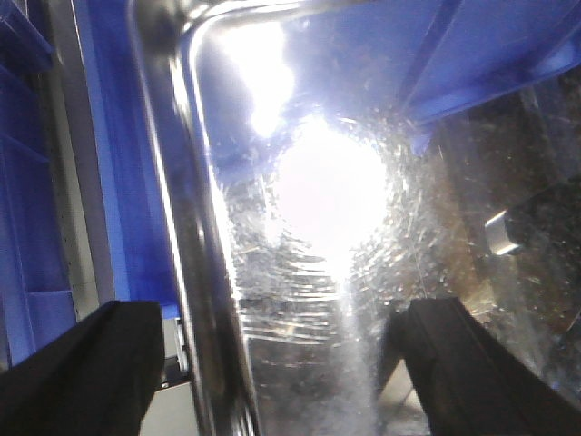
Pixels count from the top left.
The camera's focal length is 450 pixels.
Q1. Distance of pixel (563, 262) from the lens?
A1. 17.4cm

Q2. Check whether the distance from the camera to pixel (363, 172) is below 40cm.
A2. Yes

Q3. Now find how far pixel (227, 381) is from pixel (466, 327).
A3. 7.8cm

